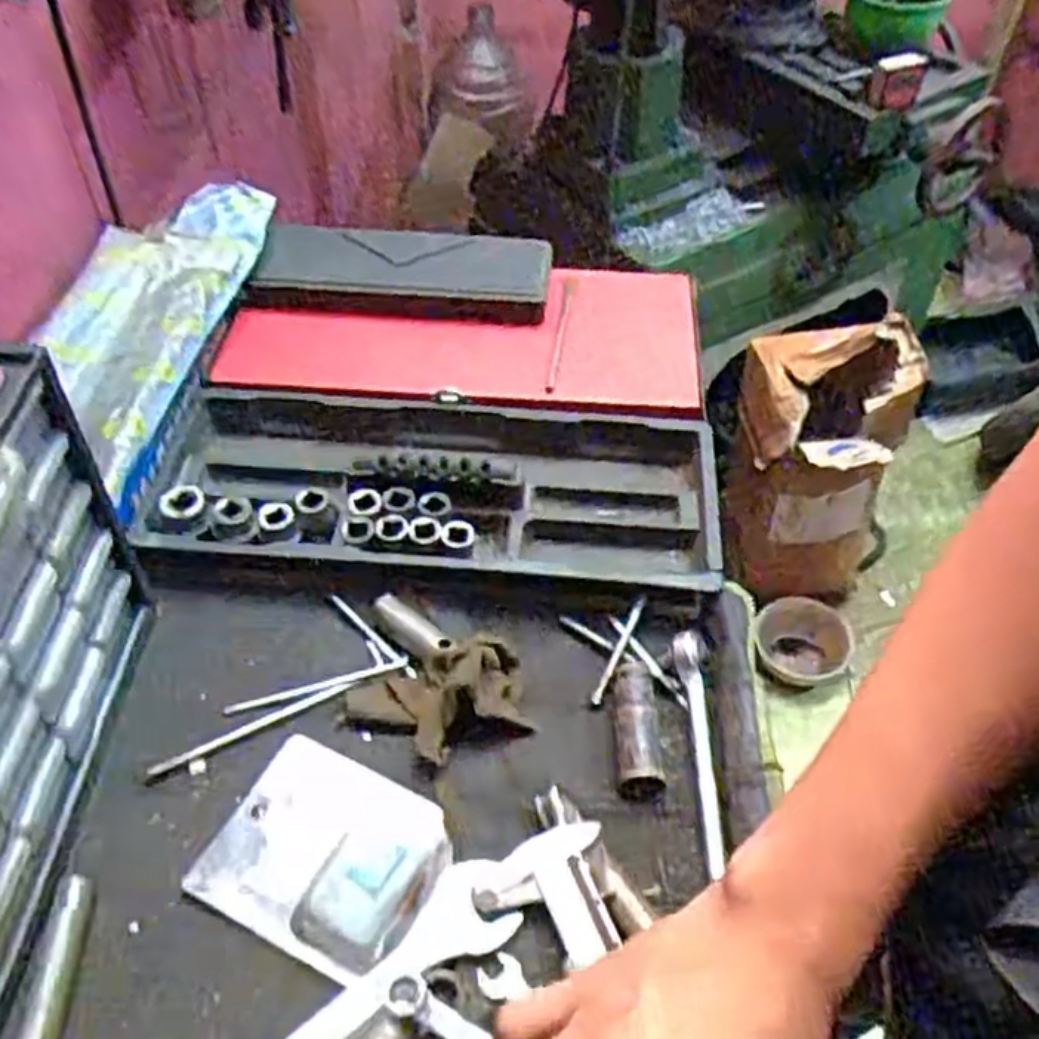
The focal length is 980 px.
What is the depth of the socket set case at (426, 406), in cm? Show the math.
Edge pixels: (145, 461), (718, 506)
Real span ~ 43.6 cm
Apparent span = sqrt((718 - 145)**2 + (506 - 461)**2) = 575 px
Depth = focal length * real span / apparent span = 980 * 43.6 / 575 = 74.3 cm
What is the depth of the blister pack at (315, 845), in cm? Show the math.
Edge pixels: (238, 804), (419, 910)
Real span ~ 11.3 cm
Apparent span = sqrt((419 - 238)**2 + (910 - 804)**2) = 210 px
Depth = focal length * real span / apparent span = 980 * 11.3 / 210 = 52.7 cm
